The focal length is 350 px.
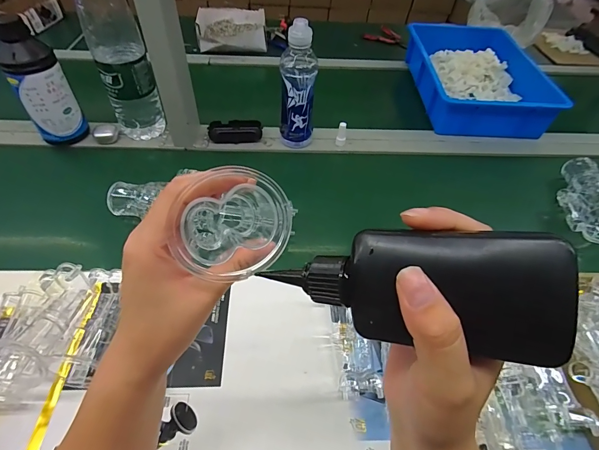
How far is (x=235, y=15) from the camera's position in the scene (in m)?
1.086

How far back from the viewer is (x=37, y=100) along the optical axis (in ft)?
2.045

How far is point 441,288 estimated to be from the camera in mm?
151

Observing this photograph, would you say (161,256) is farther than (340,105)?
No

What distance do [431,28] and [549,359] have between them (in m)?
1.062

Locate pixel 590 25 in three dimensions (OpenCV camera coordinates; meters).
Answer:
(1.002, -0.685, 1.200)

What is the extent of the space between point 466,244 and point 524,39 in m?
1.254

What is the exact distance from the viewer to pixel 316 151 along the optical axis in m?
0.743

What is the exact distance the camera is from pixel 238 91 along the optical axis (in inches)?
41.66

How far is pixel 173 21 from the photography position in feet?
1.877

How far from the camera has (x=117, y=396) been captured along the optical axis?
0.228 metres

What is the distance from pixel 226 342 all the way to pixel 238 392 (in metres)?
0.062

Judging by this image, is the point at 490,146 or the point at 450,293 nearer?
the point at 450,293

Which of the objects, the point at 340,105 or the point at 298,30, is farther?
the point at 340,105

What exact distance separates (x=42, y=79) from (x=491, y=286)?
0.753 m

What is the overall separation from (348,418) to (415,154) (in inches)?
21.85

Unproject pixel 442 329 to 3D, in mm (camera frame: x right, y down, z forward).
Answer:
(57, 42, 140)

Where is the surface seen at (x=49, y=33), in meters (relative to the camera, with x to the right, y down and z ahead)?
(-0.756, -0.578, 1.054)

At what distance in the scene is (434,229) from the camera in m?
0.160

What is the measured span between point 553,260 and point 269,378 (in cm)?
36.8

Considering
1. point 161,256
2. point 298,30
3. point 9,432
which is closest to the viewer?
point 161,256

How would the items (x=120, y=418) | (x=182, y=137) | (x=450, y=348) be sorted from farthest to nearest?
1. (x=182, y=137)
2. (x=120, y=418)
3. (x=450, y=348)

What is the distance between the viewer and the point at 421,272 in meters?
0.149
